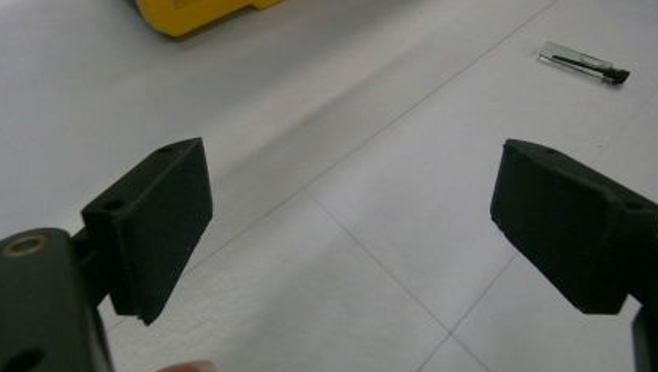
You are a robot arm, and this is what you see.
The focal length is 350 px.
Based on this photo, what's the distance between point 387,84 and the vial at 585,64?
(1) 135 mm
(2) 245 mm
(1) 135 mm
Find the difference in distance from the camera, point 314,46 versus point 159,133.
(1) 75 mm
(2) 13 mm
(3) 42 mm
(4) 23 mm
(3) 42 mm
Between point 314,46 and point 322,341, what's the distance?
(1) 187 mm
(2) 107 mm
(1) 187 mm
